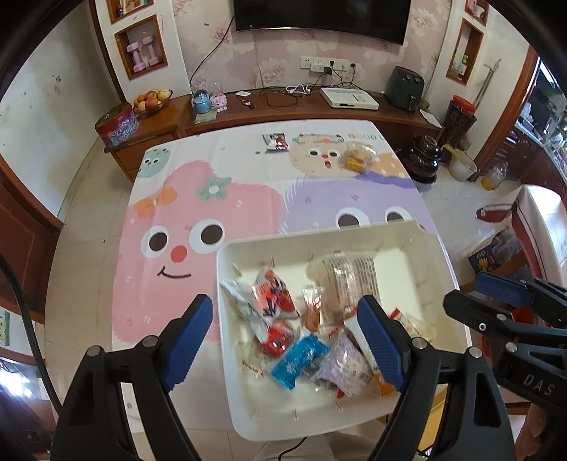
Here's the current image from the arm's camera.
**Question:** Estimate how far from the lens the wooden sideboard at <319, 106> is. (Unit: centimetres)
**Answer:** 109 cm

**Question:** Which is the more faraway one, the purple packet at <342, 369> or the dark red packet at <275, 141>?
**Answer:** the dark red packet

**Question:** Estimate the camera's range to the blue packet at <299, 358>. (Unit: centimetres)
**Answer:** 24 cm

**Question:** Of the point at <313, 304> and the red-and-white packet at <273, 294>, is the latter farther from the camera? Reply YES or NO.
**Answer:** NO

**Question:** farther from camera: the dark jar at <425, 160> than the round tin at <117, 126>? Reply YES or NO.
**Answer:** YES

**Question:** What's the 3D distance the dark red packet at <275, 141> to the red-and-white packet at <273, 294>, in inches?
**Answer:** 14 in

